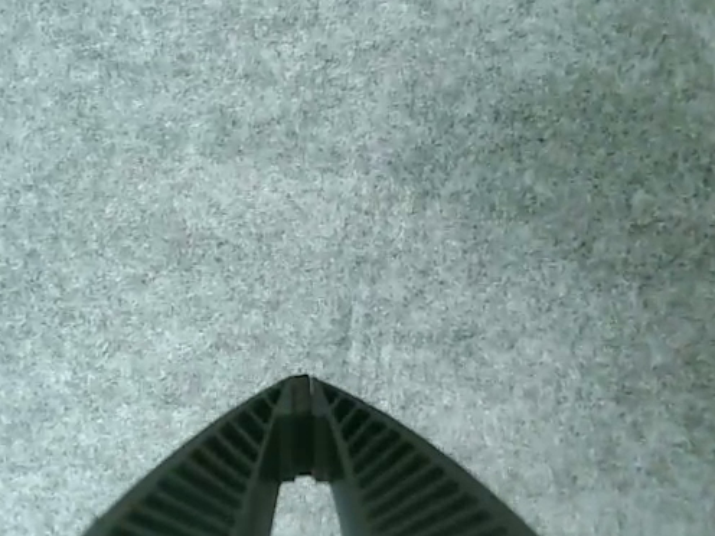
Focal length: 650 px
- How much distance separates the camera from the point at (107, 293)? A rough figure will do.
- Estimated at 25 cm.
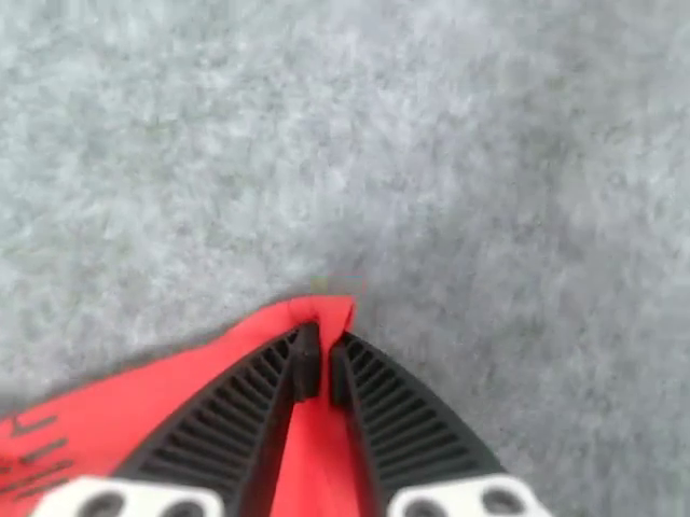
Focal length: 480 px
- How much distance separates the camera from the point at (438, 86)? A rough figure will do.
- Estimated at 13 cm.
